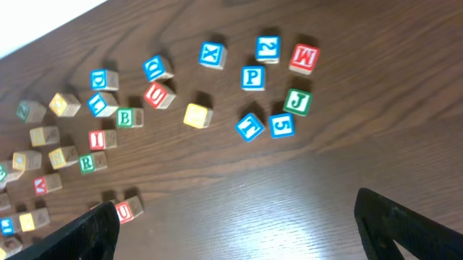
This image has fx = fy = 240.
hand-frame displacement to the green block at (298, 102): 8.9 centimetres to the right, 2.5 centimetres down, 22.4 centimetres forward
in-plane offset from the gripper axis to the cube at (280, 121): 6.7 centimetres to the right, 5.1 centimetres down
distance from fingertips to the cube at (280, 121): 23.4 centimetres
